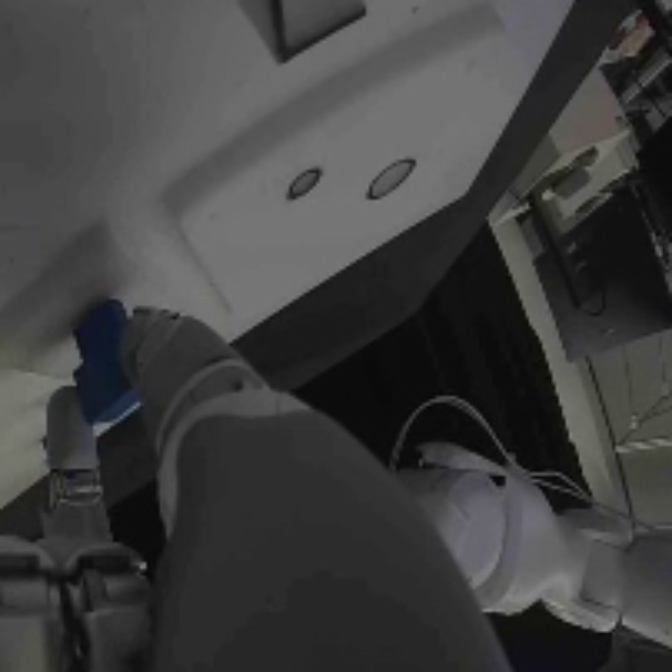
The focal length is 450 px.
Q1. Quick check: how far is point 297,138 from point 450,364?
Options: 132 centimeters | 187 centimeters | 265 centimeters
A1. 132 centimeters

Q2. Kindly provide the distance between point 497,158 and point 184,291.
Options: 21 centimeters | 31 centimeters | 10 centimeters | 14 centimeters
A2. 21 centimeters

Q3. what is distance between point 390,34 and point 474,284
Options: 140 centimeters | 87 centimeters
A3. 140 centimeters

Q4. Check which of point 297,138 and point 450,364 is farther from the camera.
Options: point 297,138 | point 450,364
A4. point 450,364

